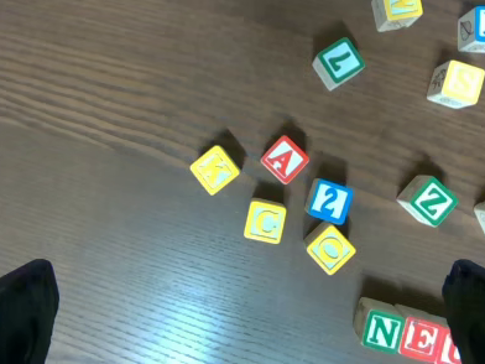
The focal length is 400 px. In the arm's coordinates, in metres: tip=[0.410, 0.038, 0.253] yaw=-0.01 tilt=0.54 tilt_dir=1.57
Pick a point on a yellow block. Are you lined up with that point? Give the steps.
Yellow block: pixel (266, 216)
Spot straight below the gripper: (246, 205)
Offset right in the picture ≈ 0.016 m
Offset up in the picture ≈ -0.006 m
Picture right, in the arm's axes = (cos(yaw), sin(yaw)) = (cos(-0.01), sin(-0.01)) = (1.000, -0.010)
Picture up, in the arm's axes = (-sin(yaw), cos(yaw)) = (0.010, 1.000)
Move = offset right × picture right + offset up × picture up = 0.016 × (1.000, -0.010) + (-0.006) × (0.010, 1.000) = (0.016, -0.006) m
New position = tip + move = (0.410, 0.038) + (0.016, -0.006) = (0.426, 0.032) m
Distance to move = √(0.016² + (-0.006)²) = 0.017 m
Lined up (within 0.02 m)? 0.017 < 0.02, so yes
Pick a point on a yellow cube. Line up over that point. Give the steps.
Yellow cube: pixel (214, 170)
Spot straight below the gripper: (246, 205)
Offset right in the picture ≈ -0.026 m
Offset up in the picture ≈ 0.030 m
Picture right, in the arm's axes = (cos(yaw), sin(yaw)) = (cos(-0.01), sin(-0.01)) = (1.000, -0.010)
Picture up, in the arm's axes = (-sin(yaw), cos(yaw)) = (0.010, 1.000)
Move = offset right × picture right + offset up × picture up = -0.026 × (1.000, -0.010) + 0.030 × (0.010, 1.000) = (-0.026, 0.030) m
New position = tip + move = (0.410, 0.038) + (-0.026, 0.030) = (0.384, 0.068) m
Distance to move = √((-0.026)² + 0.030²) = 0.040 m
Lined up before moving (within 0.02 m)? 0.040 ≥ 0.02, so no
